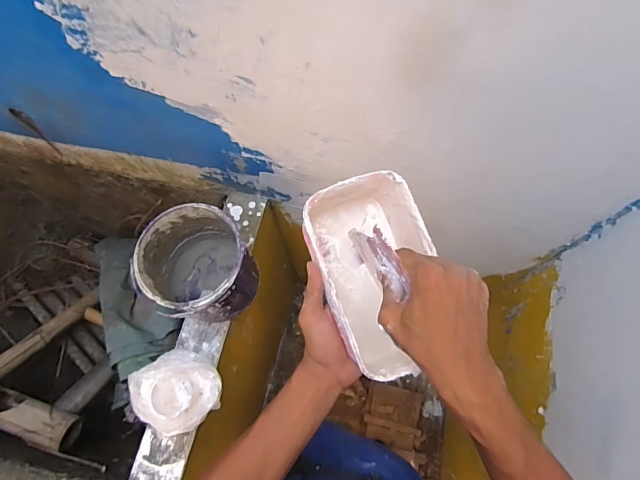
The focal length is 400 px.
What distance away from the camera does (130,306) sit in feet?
3.671

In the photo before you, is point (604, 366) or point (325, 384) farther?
point (604, 366)

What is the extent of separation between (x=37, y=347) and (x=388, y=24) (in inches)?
46.87

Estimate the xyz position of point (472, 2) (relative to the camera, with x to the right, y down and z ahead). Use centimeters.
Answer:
(14.1, -22.0, 37.4)

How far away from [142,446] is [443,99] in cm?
80.3

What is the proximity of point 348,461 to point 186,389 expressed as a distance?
318 mm

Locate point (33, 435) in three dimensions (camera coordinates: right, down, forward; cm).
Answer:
(-61.7, 42.1, 86.9)

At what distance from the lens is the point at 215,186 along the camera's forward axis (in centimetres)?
95.1

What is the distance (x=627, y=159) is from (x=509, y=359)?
60.4 centimetres

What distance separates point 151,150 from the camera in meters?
0.872

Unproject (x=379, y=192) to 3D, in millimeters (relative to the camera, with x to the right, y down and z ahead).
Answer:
(66, -53, 451)

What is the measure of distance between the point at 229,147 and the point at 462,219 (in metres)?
0.460

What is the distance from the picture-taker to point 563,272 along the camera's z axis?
812 mm

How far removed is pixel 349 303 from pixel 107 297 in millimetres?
913

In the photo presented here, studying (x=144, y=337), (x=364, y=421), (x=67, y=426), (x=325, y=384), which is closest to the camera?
(x=325, y=384)

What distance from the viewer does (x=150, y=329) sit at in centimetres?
113.3

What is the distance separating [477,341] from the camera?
1.032 ft

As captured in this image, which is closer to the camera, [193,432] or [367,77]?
[367,77]

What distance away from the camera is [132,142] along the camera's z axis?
2.825 ft

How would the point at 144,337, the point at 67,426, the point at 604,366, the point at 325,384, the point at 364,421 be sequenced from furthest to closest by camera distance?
1. the point at 364,421
2. the point at 144,337
3. the point at 67,426
4. the point at 604,366
5. the point at 325,384

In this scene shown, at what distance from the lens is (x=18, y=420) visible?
2.910 ft

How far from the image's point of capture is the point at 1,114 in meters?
0.879

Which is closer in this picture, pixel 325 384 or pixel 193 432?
pixel 325 384
